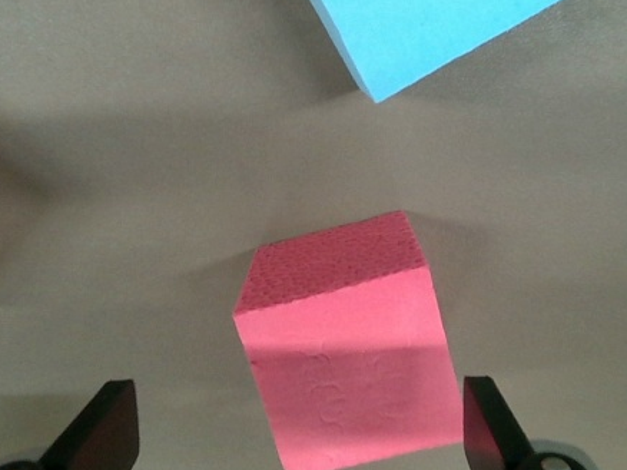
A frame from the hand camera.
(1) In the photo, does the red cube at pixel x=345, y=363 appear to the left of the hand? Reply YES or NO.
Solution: NO
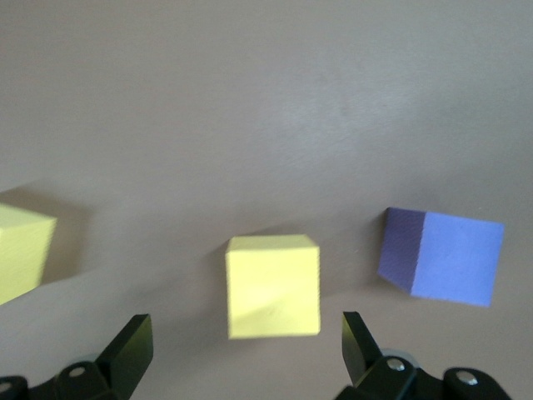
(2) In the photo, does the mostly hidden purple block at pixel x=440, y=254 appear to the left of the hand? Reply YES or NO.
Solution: NO
